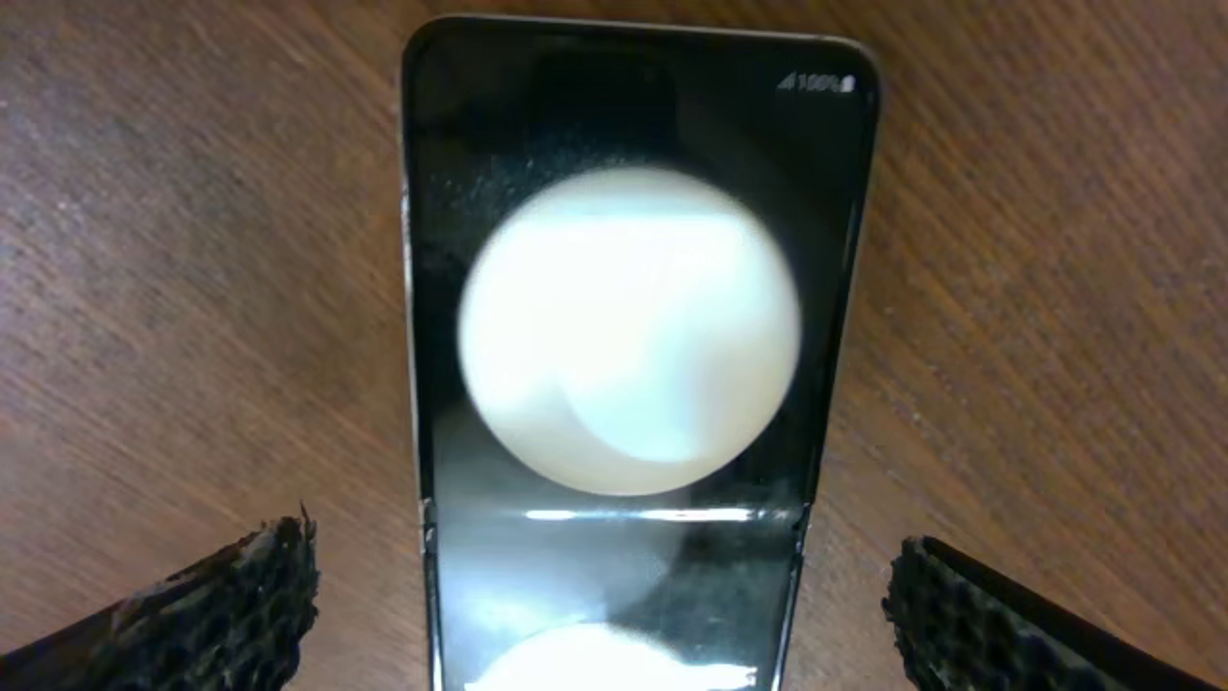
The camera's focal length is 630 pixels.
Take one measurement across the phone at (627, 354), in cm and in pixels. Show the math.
True size ≈ 7.4 cm
Edges: (413, 354), (837, 354)
Size in pixels = 837 - 413 = 424 px
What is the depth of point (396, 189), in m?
0.105
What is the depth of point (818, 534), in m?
0.131
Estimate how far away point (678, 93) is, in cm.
9.5
